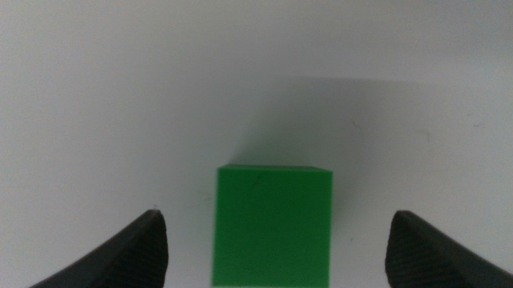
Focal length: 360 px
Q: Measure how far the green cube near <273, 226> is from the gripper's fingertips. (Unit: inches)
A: 1.4 inches.
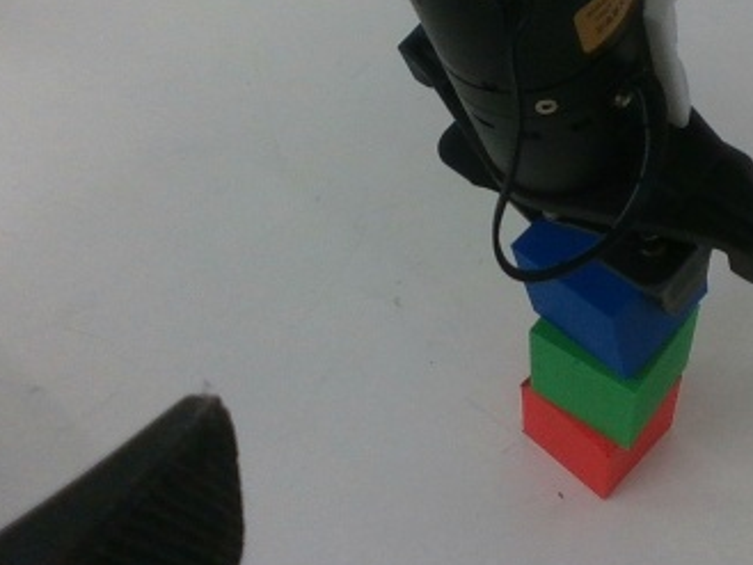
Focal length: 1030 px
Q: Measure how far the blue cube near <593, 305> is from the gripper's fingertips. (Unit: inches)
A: 9.4 inches.
